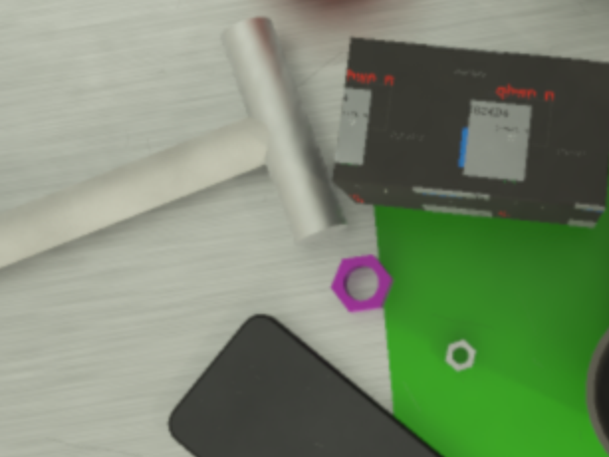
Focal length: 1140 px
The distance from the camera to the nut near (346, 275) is 55.2 cm.
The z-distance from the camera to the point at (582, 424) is 53.5 cm.
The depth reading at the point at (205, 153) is 55.6 cm.
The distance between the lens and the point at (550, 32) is 55.8 cm.
